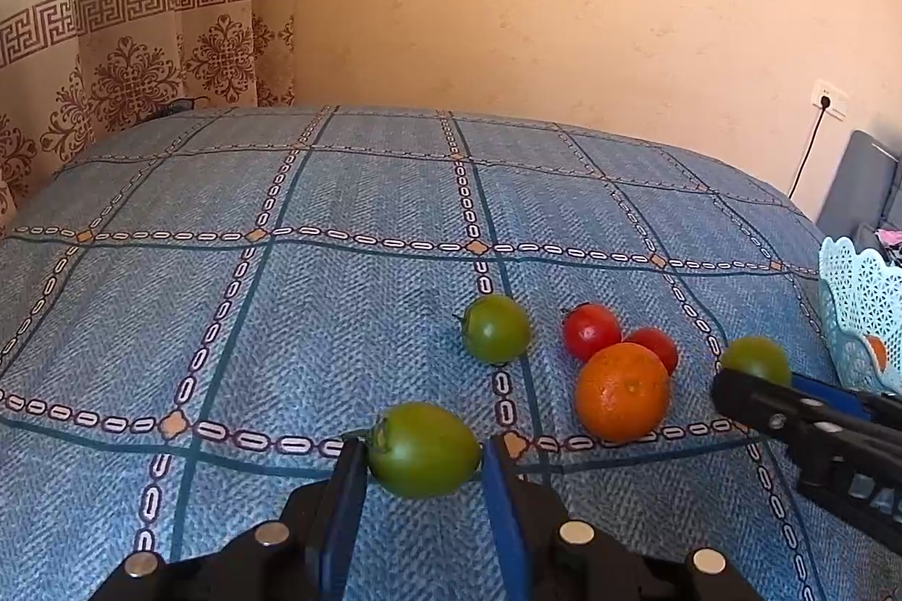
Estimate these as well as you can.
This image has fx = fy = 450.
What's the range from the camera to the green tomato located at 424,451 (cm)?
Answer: Around 11 centimetres.
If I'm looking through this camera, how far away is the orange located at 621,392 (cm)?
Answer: 15 centimetres or so.
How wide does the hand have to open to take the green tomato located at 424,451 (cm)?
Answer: I'd put it at 3 centimetres.
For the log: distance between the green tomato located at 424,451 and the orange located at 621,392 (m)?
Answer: 0.08 metres or so.
